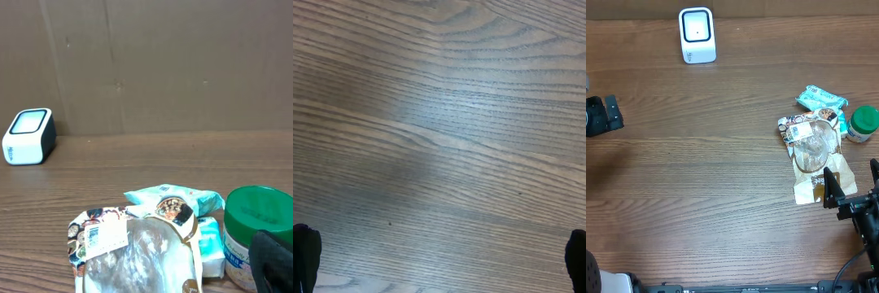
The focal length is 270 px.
### Please estimate how far the jar at pixel column 263, row 208 lies from the white barcode label at pixel column 103, row 237. I need it in centimetres. Return JSON.
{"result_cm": 15.9}

### So how far away from us is the cardboard wall at pixel column 191, row 65 in this picture (centimetres)? Return JSON.
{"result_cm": 56.4}

### What's the as-the-crow-flies distance from point column 154, row 193 to the cardboard wall at pixel column 191, row 65 (centimetres)? Return JSON.
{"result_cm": 32.0}

### quick check: point column 268, row 113 or the jar at pixel column 263, row 208 closer to cam? Return JSON.
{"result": "jar at pixel column 263, row 208"}

### Which has the larger distance to the camera, the white barcode label at pixel column 103, row 237 or the scanner at pixel column 29, row 135? Return JSON.
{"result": "scanner"}

### Between point column 176, row 246 and point column 154, row 193, what's closest to the camera? Return JSON.
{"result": "point column 176, row 246"}

### 34 centimetres — is point column 53, row 138 closer than that to the camera? Return JSON.
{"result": false}

